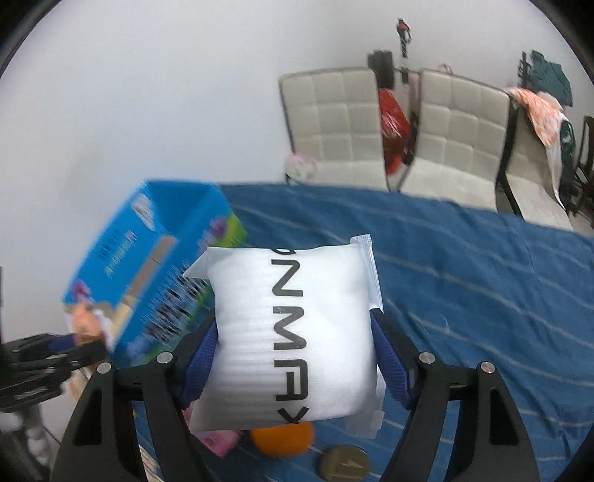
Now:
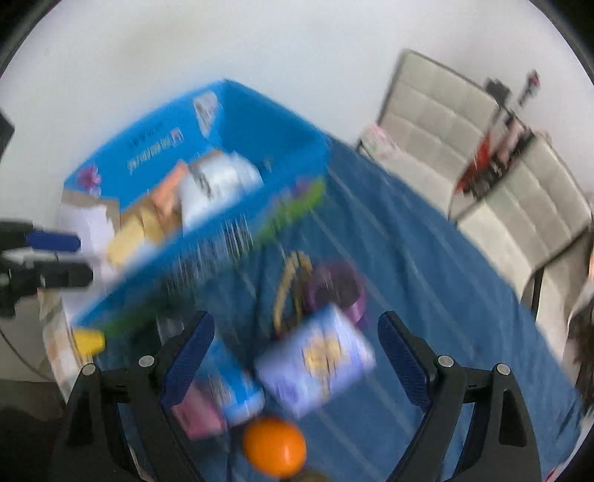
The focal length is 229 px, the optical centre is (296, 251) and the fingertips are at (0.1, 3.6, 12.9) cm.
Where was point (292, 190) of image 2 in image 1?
[211, 232]
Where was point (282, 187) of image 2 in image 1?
[203, 234]
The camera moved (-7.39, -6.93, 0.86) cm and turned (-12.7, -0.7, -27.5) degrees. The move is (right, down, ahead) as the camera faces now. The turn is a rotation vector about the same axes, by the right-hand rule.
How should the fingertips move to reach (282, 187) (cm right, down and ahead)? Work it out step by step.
Match in image 1: (203, 234)
Lens distortion: too large to triangulate
Depth by eye: about 25.3 cm
Right of the camera: about -1.5 cm
Down from the camera: about -7.3 cm
From the fingertips = (right, down, depth) - fingertips = (-1.5, -7.3, 25.3) - (0.1, 3.6, 12.9) = (-1.6, -10.9, 12.4) cm
Between the fingers? no
